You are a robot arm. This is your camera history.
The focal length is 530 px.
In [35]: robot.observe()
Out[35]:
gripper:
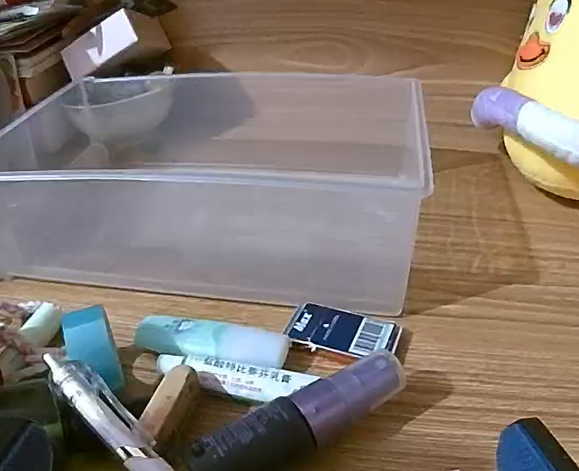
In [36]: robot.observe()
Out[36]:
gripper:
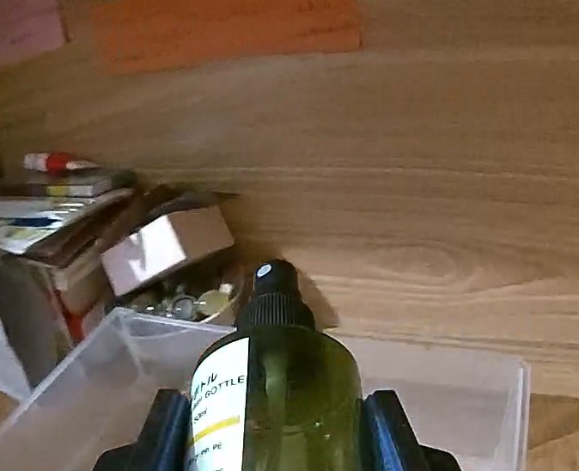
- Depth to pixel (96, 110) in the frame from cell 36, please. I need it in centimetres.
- 41.4 centimeters
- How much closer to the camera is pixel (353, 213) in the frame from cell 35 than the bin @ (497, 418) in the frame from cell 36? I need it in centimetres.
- 3.6 centimeters
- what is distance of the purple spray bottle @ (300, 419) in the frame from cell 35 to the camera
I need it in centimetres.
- 17.8 centimeters
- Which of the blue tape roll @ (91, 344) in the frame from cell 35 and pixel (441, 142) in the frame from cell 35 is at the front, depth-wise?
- The blue tape roll @ (91, 344) in the frame from cell 35
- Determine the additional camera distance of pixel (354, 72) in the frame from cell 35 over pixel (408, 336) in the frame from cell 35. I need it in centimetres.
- 21.0 centimeters
